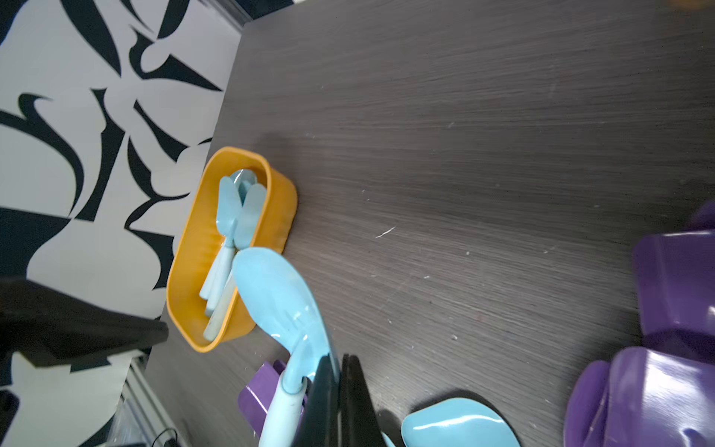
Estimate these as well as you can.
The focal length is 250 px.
Q1. what depth is the spot at pixel (78, 60) at
[m] Digits only.
A1. 0.395

Q2. Distance between the spot at pixel (153, 340) and the spot at pixel (78, 60) please
[m] Digits only.
A2. 0.486

Q3. Farther one, the spot at pixel (57, 81) or the spot at pixel (478, 284)?
A3. spot at pixel (57, 81)

Q4. Estimate the distance from the camera to the spot at pixel (422, 399). [m] Digits only.
A4. 0.226

Q5. Checking: how far is the spot at pixel (107, 174) from my camera right now? [m] Digits only.
A5. 0.448

Q6. For the log: distance between the spot at pixel (424, 298) and the spot at pixel (478, 284)? [m] Digits only.
A6. 0.049

Q7. What distance is the spot at pixel (424, 298) from the camera at? [m] Digits only.
A7. 0.240

